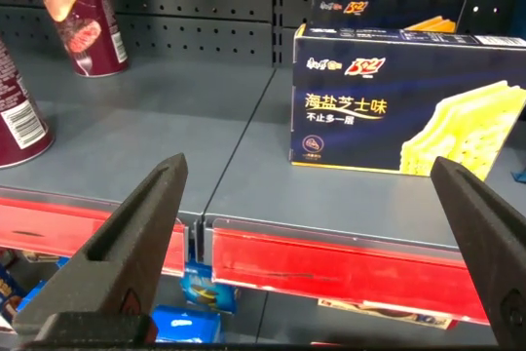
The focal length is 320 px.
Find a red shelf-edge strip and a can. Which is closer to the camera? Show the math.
Red shelf-edge strip: at (47, 228), depth ≈ 23.8 cm
Can: at (83, 18), depth ≈ 34.7 cm
Compare the depths: 23.8 < 34.7
Closer: red shelf-edge strip
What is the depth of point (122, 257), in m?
0.074
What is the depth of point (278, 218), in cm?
21.9
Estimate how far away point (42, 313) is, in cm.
6.1
